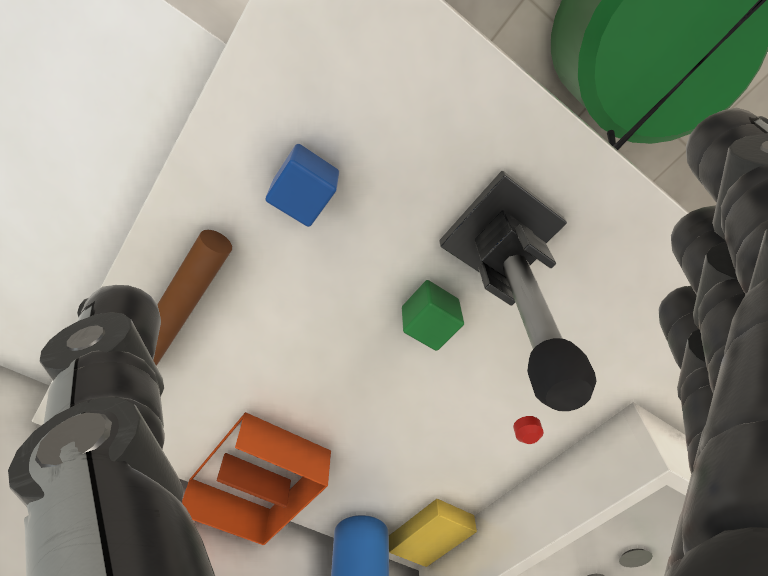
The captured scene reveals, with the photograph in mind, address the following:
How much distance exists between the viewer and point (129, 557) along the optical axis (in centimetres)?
6.9

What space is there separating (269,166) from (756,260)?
19.35 inches

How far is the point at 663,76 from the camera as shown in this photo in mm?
1080

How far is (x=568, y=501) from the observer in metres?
0.72

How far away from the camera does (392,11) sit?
44.7cm

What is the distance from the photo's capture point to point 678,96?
43.43 inches

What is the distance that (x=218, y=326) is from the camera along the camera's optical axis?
2.086 ft

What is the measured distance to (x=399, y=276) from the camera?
0.60 metres

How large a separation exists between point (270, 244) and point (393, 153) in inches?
6.58

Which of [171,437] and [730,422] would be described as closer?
[730,422]

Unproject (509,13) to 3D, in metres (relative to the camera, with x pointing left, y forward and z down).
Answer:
(-0.305, 1.281, -0.668)

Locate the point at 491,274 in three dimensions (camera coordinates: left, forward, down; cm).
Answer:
(-10.4, 51.1, -1.3)

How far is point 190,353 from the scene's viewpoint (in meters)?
0.66

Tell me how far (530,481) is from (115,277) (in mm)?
639

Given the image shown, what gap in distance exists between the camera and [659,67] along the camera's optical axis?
1070 mm

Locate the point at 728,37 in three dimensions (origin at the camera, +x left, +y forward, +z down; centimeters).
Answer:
(-68.0, 104.0, -49.5)

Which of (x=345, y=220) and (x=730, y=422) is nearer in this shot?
(x=730, y=422)

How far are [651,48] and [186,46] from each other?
0.93 metres

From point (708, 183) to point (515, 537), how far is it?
775 millimetres

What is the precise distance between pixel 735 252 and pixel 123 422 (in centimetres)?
10.5

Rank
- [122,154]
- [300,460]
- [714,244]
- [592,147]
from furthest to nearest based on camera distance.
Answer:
1. [300,460]
2. [122,154]
3. [592,147]
4. [714,244]

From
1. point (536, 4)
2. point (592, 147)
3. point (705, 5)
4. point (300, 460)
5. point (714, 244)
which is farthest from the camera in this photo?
point (536, 4)

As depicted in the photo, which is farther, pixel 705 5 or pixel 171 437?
pixel 705 5
